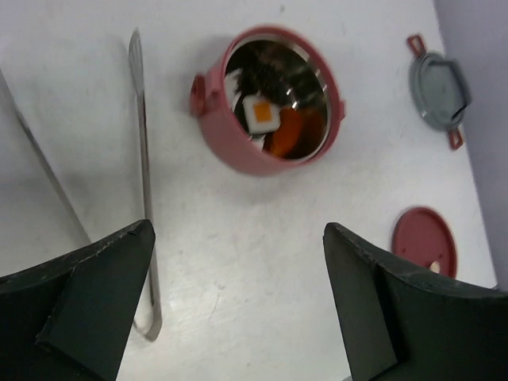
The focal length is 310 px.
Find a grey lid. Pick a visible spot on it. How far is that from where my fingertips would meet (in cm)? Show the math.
Where the fingertips would meet: pixel (236, 228), depth ≈ 14.9 cm
Grey lid: pixel (440, 89), depth ≈ 54.0 cm
Ahead = object depth − fingertip depth = 54.0 − 14.9 = 39.1 cm
Right of the fingertips ≈ 34.2 cm
Down from the fingertips ≈ -20.0 cm
Total distance = √(ahead² + right² + down²) = √(39.1² + 34.2² + (-20.0)²) = 55.7 cm
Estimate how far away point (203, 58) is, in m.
0.344
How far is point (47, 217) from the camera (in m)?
0.256
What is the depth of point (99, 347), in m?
0.100
